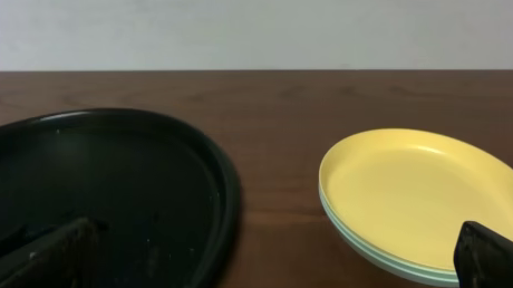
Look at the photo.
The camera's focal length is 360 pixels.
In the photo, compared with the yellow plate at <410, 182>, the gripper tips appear lower.
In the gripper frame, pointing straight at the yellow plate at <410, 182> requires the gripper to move down.
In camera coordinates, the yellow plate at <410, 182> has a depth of 35.3 centimeters.
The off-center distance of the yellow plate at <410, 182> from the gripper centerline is 13.4 centimeters to the right.
